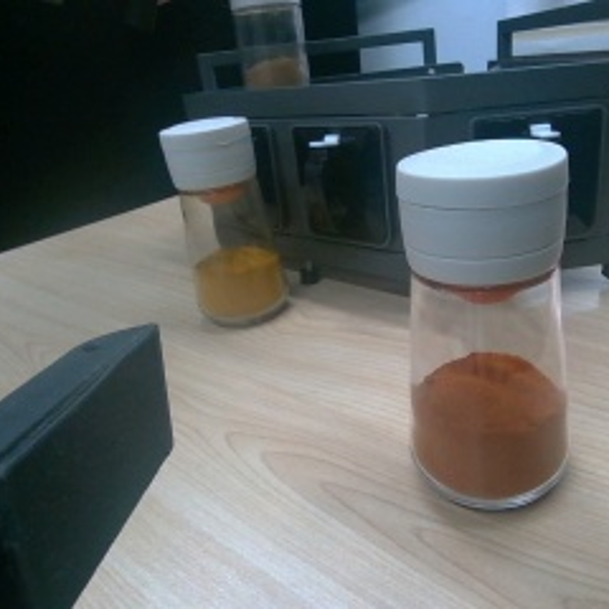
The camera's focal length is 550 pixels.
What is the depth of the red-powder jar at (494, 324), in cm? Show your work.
True span ≈ 6.1 cm
Endpoints: (409, 324), (562, 324)
Span in pixels = 562 − 409 = 153 px
Distance from the camera = focal length × true span ÷ span in pixels = 550 × 6.1 ÷ 153 = 21.9 cm
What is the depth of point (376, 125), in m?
0.382
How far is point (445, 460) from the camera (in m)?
0.238
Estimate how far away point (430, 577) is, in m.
0.217
